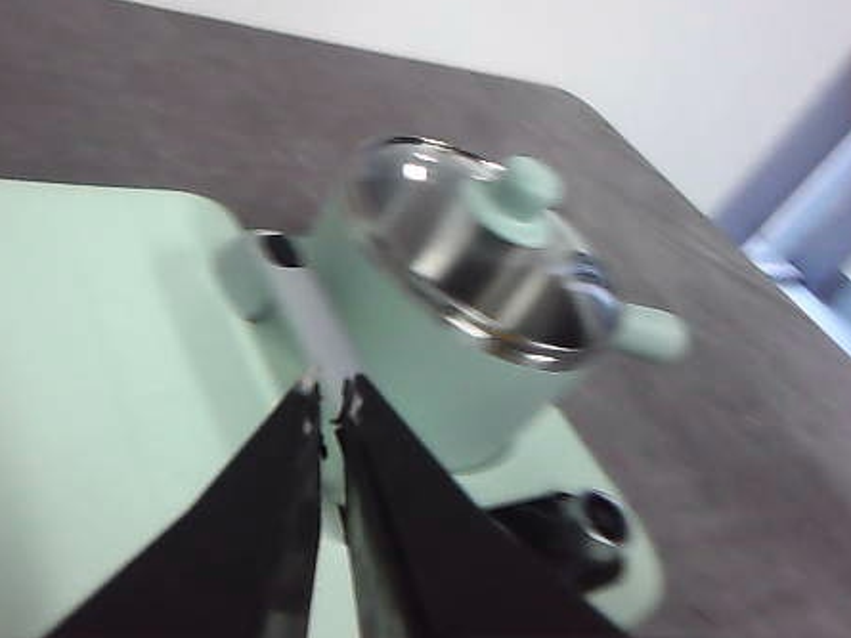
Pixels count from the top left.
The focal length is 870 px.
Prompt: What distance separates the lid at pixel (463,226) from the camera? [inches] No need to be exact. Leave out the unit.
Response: 16

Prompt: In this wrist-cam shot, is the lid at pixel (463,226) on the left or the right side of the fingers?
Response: right

